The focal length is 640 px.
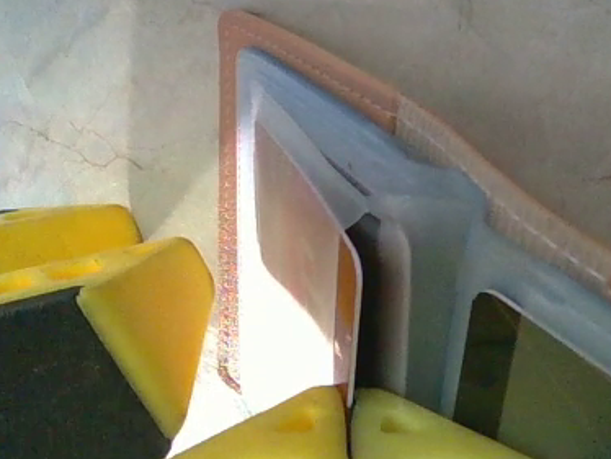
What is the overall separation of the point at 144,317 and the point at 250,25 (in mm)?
63

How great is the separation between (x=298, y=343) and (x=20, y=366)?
55 millimetres

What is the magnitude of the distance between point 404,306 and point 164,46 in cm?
9.9

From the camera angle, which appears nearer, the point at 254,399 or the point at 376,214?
the point at 376,214

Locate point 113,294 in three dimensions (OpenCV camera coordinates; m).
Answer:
(-0.034, 0.012, 0.119)

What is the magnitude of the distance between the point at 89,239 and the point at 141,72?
5.3cm

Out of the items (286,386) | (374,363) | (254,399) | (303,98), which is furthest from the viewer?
(254,399)

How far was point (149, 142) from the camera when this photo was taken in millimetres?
173

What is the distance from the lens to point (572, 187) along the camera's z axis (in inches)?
3.85

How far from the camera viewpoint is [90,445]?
119 mm

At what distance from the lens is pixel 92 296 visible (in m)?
0.114

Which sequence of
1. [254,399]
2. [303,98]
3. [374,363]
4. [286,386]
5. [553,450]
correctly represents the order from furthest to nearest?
1. [254,399]
2. [286,386]
3. [303,98]
4. [374,363]
5. [553,450]

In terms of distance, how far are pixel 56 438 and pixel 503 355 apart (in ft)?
0.258

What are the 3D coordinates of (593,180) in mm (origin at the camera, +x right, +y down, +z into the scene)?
(44, -7, 95)

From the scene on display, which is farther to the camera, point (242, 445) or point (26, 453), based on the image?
point (26, 453)

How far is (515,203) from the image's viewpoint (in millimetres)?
97

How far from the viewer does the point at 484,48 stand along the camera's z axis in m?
0.099

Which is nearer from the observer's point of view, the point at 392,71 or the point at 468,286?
the point at 468,286

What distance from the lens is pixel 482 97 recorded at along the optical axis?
103mm

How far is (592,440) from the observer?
6.7cm

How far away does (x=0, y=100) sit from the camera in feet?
0.742

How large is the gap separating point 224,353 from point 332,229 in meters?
0.094

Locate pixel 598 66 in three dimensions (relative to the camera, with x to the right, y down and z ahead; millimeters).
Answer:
(42, -23, 89)
